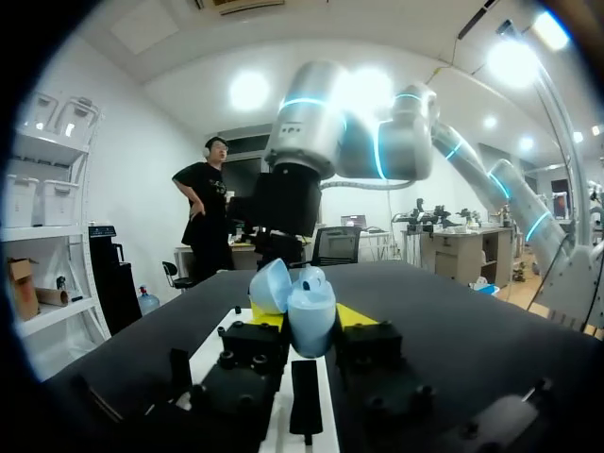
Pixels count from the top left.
camera proximity pixel (285, 161) vs the case seen at (309, 306) ... The case seen at (309, 306).
camera range gap pixel (381, 212) over pixel (178, 146) ... 29.6 inches.
pixel (293, 148) → the case seen at (309, 306) length ... 6.7 inches.
camera range to pixel (259, 128) ... 110.2 inches.
